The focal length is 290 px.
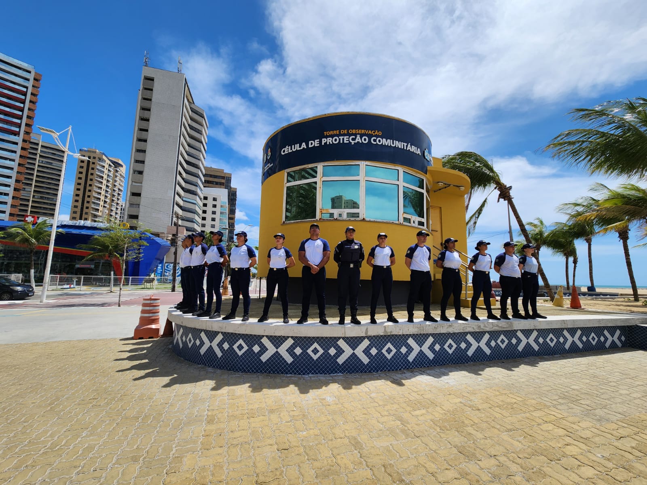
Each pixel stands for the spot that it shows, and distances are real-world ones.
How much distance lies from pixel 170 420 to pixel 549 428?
4.13m

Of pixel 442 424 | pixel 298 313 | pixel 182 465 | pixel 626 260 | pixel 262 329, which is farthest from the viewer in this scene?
pixel 626 260

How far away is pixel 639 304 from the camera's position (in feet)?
53.4

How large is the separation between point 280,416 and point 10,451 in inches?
95.9

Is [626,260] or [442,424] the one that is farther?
[626,260]

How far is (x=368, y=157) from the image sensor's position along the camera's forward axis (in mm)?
7922

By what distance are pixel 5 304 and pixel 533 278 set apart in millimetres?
25161

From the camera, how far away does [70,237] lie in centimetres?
3606

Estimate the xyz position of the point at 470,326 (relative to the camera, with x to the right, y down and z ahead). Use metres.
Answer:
(2.69, 1.54, 5.31)

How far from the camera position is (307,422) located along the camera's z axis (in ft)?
10.4

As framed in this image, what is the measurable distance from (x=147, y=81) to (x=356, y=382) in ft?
299

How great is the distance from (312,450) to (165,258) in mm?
58455

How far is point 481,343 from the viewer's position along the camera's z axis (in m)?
5.48

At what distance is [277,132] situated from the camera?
9227 millimetres

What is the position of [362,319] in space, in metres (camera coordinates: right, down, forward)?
(0.74, 1.47, 5.57)

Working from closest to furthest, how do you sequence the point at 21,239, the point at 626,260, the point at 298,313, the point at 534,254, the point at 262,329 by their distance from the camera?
the point at 262,329
the point at 298,313
the point at 534,254
the point at 626,260
the point at 21,239

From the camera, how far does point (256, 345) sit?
4785 millimetres

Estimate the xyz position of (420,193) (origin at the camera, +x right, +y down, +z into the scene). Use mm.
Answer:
(2923, -1477, 8727)

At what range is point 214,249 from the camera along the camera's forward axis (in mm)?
6012

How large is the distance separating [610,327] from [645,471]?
232 inches

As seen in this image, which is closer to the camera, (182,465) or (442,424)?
(182,465)

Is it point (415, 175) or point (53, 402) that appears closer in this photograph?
point (53, 402)

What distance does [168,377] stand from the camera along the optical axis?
461cm
